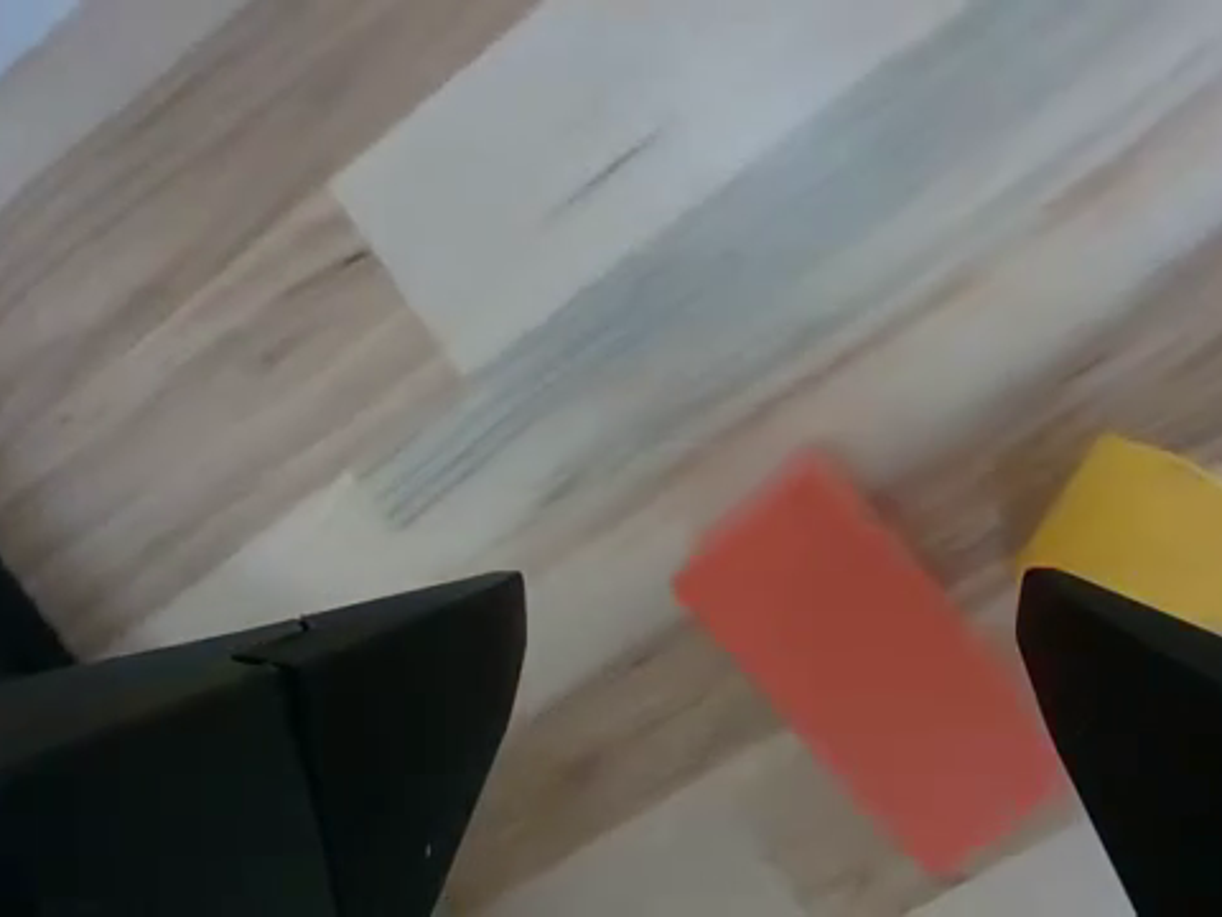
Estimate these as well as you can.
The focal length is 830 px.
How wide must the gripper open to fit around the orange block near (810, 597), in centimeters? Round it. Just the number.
3
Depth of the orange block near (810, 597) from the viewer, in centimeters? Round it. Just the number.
13
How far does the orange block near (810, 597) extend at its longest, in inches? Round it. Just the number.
3
